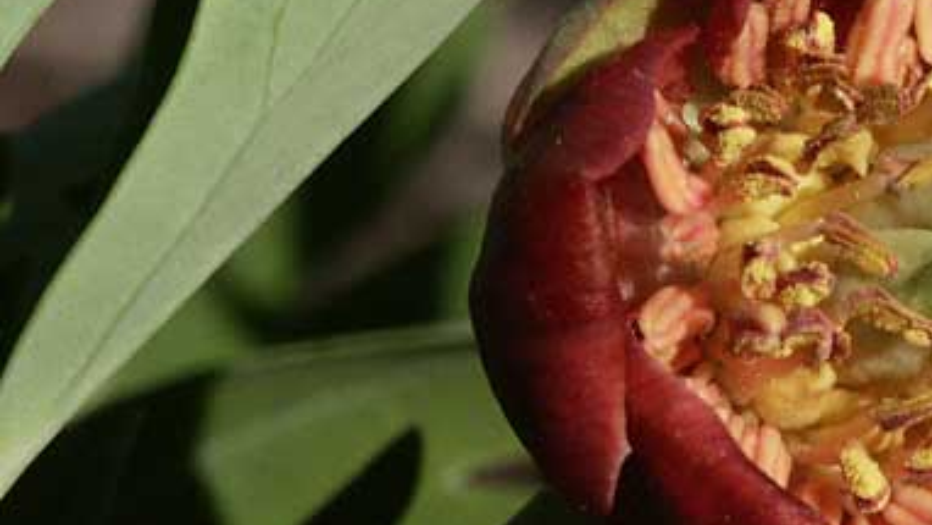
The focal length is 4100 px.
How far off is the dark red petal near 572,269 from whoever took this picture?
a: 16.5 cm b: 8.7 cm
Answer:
a
